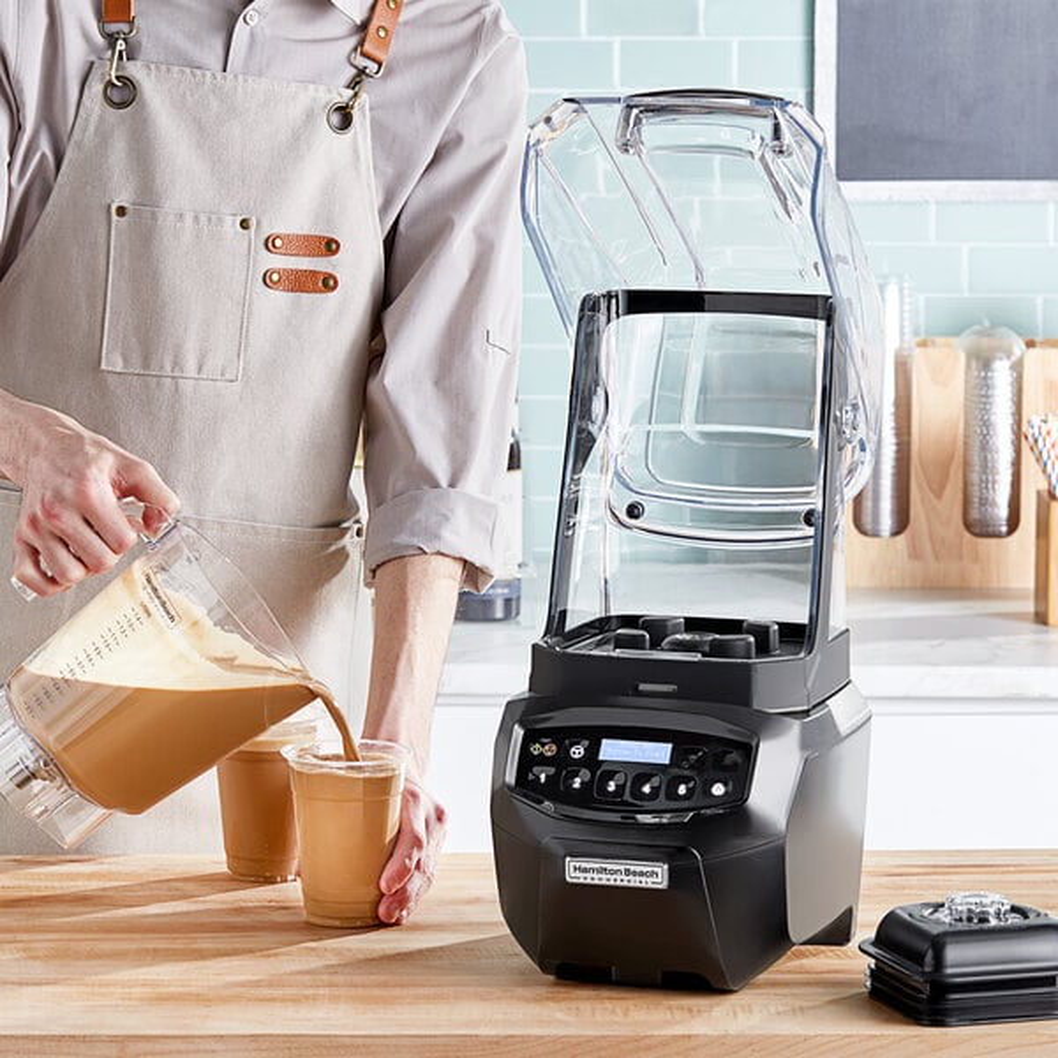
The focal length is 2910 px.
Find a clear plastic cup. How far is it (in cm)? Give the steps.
Pixel: (346, 827)
Edge pixels: (339, 926), (362, 741)
Span in pixels = √((362 - 339)² + (926 - 741)²) = 186 px
True span ≈ 13.3 cm
Depth = focal length × true span / span in pixels = 2910 × 13.3 / 186 = 208.1 cm
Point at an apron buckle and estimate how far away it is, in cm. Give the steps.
Pixel: (113, 80)
Edge pixels: (117, 23), (119, 108)
Span in pixels = √((119 - 117)² + (108 - 23)²) = 85 px
True span ≈ 7.3 cm
Depth = focal length × true span / span in pixels = 2910 × 7.3 / 85 = 249.9 cm
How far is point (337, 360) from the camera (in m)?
2.579
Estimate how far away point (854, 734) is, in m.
2.042
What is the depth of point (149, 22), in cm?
251.8
